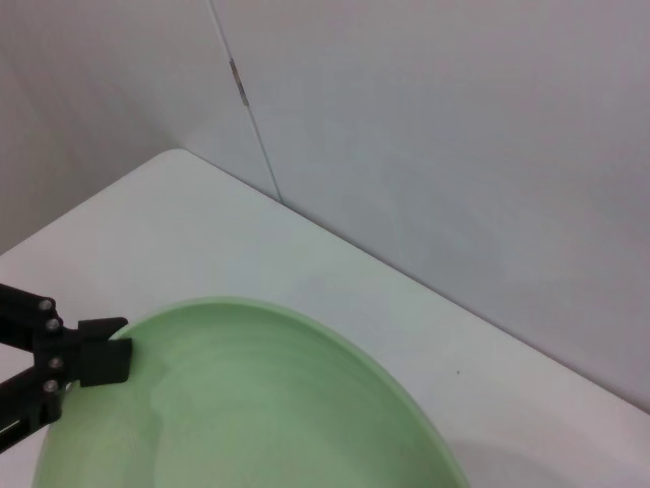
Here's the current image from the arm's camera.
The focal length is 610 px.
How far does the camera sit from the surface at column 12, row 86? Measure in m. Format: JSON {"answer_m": 1.115}
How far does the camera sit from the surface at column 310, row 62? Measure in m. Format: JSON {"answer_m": 0.448}
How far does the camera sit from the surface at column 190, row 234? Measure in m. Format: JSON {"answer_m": 0.642}
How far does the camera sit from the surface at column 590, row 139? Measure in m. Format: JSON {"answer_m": 0.309}
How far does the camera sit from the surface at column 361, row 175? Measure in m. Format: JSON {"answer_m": 0.494}
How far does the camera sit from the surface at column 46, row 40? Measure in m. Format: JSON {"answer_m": 0.885}
